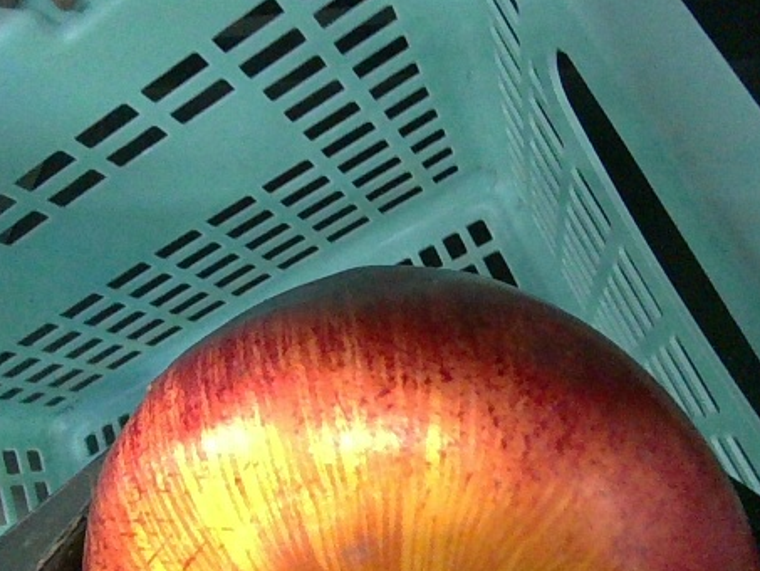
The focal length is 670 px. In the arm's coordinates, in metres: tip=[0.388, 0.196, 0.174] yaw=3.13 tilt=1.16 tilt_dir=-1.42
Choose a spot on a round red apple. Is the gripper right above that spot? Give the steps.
Round red apple: at (421, 529)
Where the gripper would land: (398, 467)
Offset right in the picture ≈ 0.010 m
Offset up in the picture ≈ -0.021 m
Picture right, in the arm's axes = (cos(yaw), sin(yaw)) = (cos(3.13), sin(3.13)) = (-1.000, 0.012)
Picture up, in the arm's axes = (-sin(yaw), cos(yaw)) = (-0.012, -1.000)
Move = offset right * picture right + offset up * picture up = 0.010 * (-1.000, 0.012) + (-0.021) * (-0.012, -1.000) = (-0.010, 0.021) m
New position = tip + move = (0.388, 0.196) + (-0.010, 0.021) = (0.378, 0.217) m
Length of the move = sqrt((-0.010)^2 + 0.021^2) = 0.023 m
Lined up (within 0.02 m)? 0.023 >= 0.02, so no
